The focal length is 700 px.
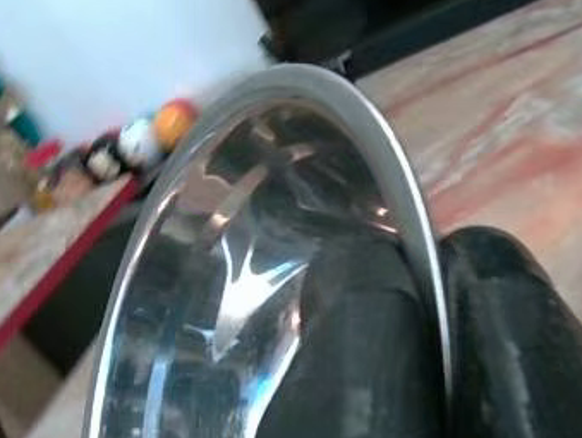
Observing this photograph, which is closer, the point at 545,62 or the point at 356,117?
the point at 356,117

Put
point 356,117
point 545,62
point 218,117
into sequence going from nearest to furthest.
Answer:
point 356,117 < point 218,117 < point 545,62

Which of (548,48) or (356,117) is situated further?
(548,48)

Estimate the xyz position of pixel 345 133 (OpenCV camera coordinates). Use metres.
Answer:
(0.009, -0.014, 0.118)

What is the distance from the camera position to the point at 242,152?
0.550ft

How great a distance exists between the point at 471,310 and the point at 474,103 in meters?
0.531

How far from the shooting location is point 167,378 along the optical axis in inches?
7.87

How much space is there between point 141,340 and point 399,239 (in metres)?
0.128

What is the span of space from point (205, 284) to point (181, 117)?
1.526 m

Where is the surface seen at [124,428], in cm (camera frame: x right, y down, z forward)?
(-4.8, 6.0, 19.8)

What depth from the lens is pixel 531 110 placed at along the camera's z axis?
503 millimetres

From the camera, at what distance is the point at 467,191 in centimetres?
44.7

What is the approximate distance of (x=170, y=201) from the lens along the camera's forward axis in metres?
0.186

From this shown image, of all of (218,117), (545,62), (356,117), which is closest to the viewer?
(356,117)

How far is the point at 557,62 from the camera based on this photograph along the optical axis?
557 mm

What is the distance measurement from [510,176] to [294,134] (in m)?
0.318

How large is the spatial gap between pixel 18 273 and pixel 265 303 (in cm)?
77.7

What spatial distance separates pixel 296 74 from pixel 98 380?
0.113 metres

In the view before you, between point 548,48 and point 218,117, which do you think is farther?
point 548,48

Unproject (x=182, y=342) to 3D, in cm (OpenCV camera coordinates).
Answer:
(-3.1, 3.6, 20.0)

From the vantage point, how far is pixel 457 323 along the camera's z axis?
74mm

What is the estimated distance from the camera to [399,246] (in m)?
0.090

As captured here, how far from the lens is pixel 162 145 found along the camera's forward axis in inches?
68.14
